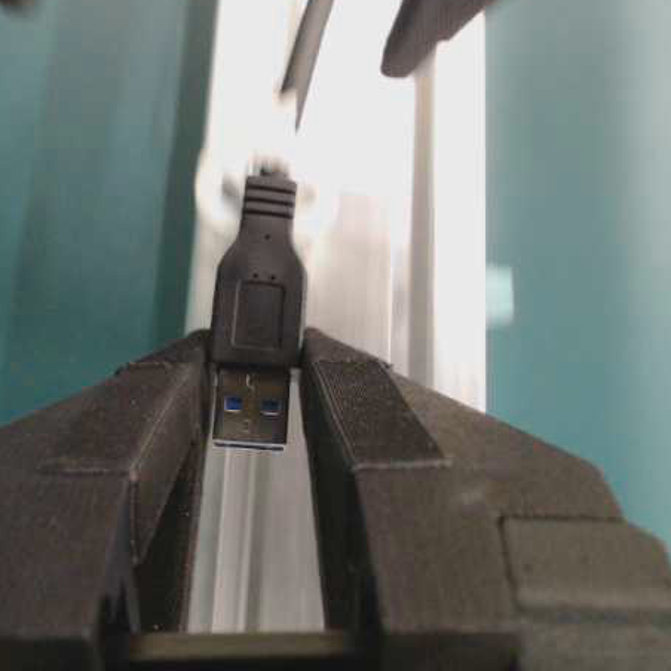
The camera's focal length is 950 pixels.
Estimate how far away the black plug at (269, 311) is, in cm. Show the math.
Physical size ≈ 1.5 cm
Endpoints: (214, 307), (303, 314)
Size in pixels = √((303 − 214)² + (314 − 307)²) = 89 px
Distance from the camera = focal length × physical size / size in pixels = 950 × 1.5 / 89 = 16.0 cm
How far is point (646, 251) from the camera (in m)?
0.217
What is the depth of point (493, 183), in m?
0.223
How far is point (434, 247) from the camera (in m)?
0.201
